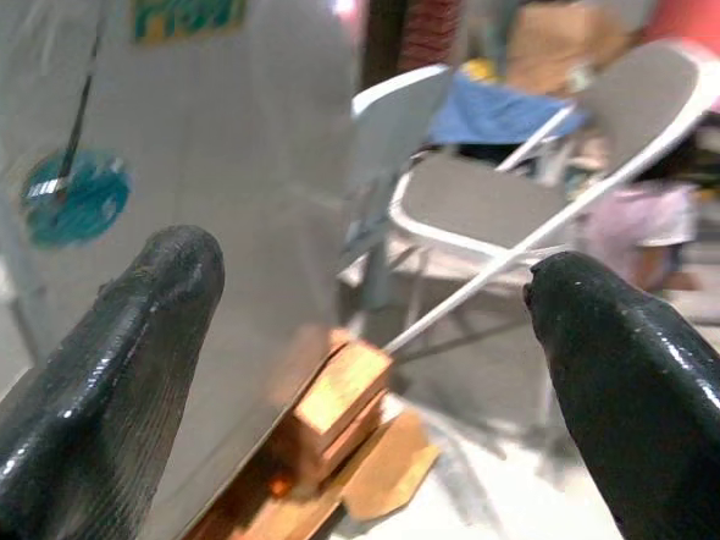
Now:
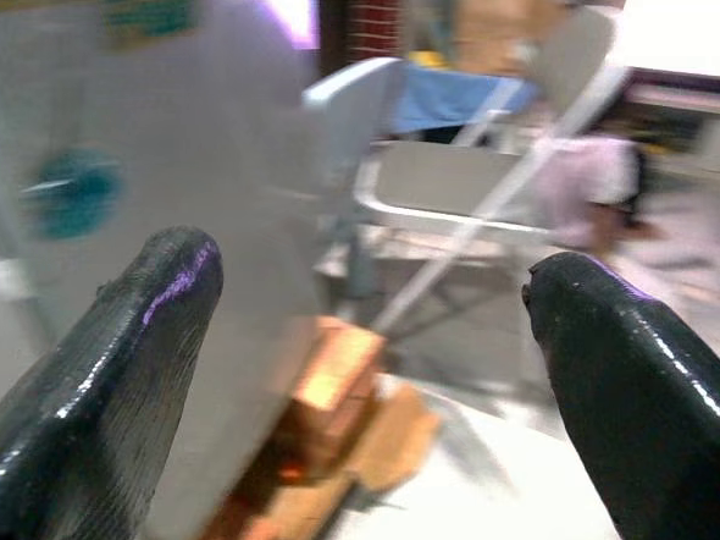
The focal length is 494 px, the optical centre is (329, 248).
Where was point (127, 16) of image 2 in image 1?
[156, 6]
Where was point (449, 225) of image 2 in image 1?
[478, 254]
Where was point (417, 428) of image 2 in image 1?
[414, 459]
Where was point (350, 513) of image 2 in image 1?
[335, 539]
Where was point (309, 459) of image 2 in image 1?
[300, 477]
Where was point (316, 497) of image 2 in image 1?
[302, 518]
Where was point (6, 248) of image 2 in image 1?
out of view
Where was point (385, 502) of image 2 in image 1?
[370, 533]
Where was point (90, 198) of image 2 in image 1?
[92, 201]
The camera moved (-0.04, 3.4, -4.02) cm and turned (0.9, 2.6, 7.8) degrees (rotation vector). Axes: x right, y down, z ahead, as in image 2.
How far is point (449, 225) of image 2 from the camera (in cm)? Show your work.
In image 1: (478, 254)
Lens distortion: small
With the camera's turn undone = (478, 254) rotated by (-0.9, -2.6, -7.8) degrees = (454, 243)
Disparity in y = 243 - 225 = 18 px
Pixels from centre = 243 - 248 = -5 px
Depth = (focal length * move down - pixels from centre * move ahead) / disparity = (494 * 3.4 - (-5) * (-4.02)) / 18 = (1679.6 - 20.1) / 18 = 1659.5 / 18 = 92.2 cm
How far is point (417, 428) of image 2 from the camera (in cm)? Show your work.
In image 1: (414, 459)
Lens distortion: small
With the camera's turn undone = (414, 459) rotated by (-0.9, -2.6, -7.8) degrees = (420, 454)
Disparity in y = 454 - 428 = 26 px
Pixels from centre = 454 - 248 = 206 px
Depth = (focal length * move down - pixels from centre * move ahead) / disparity = (494 * 3.4 - 206 * (-4.02)) / 26 = (1679.6 - (-828.12)) / 26 = 2507.72 / 26 = 96.5 cm
